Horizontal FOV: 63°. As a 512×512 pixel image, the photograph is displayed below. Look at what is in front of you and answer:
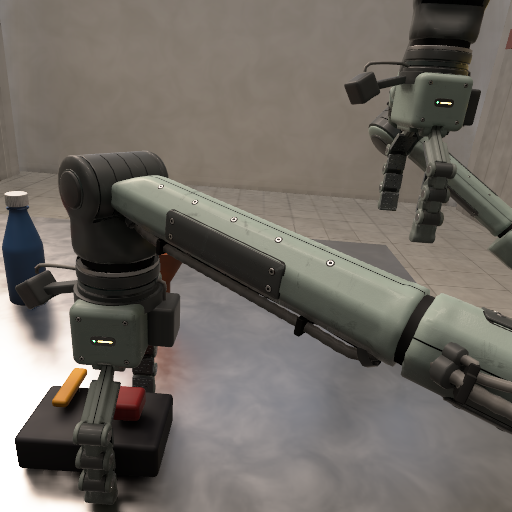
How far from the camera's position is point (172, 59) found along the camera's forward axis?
4.956 meters

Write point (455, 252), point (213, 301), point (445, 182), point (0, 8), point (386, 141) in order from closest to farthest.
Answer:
point (445, 182) < point (213, 301) < point (386, 141) < point (455, 252) < point (0, 8)

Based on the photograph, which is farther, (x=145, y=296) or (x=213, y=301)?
(x=213, y=301)

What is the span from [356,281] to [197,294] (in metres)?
0.518

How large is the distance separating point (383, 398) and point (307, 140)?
5083 mm

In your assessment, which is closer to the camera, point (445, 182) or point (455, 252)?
point (445, 182)

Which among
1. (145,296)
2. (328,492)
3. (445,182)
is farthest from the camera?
(445,182)

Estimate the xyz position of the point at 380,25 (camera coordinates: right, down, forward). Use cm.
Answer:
(142.5, -263.9, 480.0)

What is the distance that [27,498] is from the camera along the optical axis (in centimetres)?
33.6

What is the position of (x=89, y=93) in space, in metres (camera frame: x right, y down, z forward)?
(-2.027, -1.978, 5.105)

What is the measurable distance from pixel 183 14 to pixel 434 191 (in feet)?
17.182

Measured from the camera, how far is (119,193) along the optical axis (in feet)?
0.915

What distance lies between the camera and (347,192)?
5512 millimetres

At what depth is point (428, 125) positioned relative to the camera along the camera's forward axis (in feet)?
1.366

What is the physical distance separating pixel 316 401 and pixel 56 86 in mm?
5687

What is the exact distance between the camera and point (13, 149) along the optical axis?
5140 millimetres

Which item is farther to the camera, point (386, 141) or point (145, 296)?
point (386, 141)

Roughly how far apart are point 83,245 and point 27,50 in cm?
582.8

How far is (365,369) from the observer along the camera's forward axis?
1.749ft

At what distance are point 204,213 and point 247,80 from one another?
5.220 meters

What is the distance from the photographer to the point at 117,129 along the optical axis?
206.91 inches

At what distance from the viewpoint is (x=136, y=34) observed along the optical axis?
15.957ft

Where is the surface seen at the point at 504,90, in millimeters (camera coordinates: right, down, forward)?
(2680, -1785, 4523)
